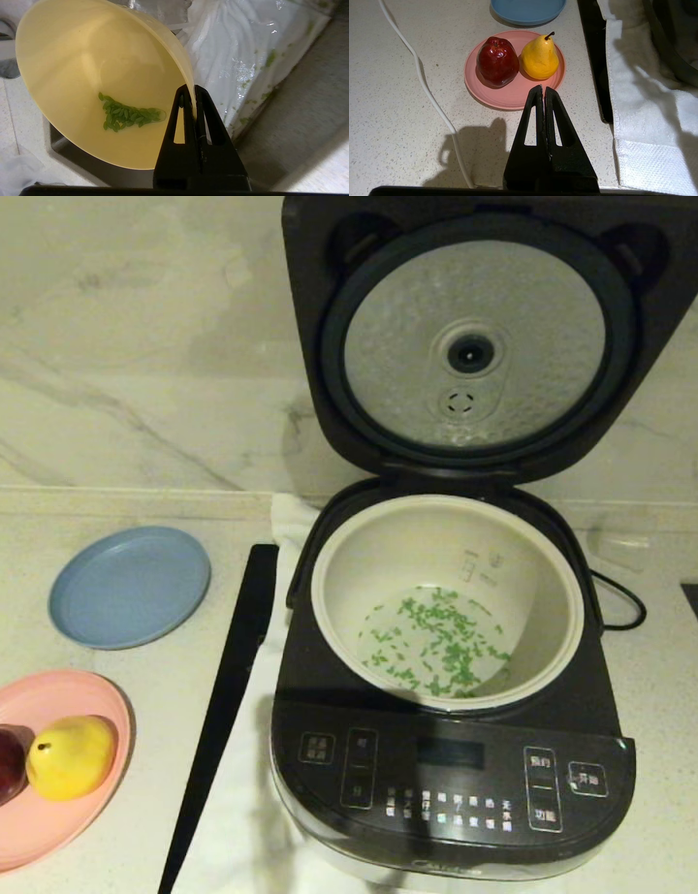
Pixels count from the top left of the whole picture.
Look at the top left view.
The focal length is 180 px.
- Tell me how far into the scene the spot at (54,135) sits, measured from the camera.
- 34.8 centimetres.
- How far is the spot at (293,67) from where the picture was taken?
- 28.9 centimetres.
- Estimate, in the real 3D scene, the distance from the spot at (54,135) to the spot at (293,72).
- 46.0 centimetres.
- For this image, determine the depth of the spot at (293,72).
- 29.3 centimetres.
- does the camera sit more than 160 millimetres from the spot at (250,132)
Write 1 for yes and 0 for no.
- 1
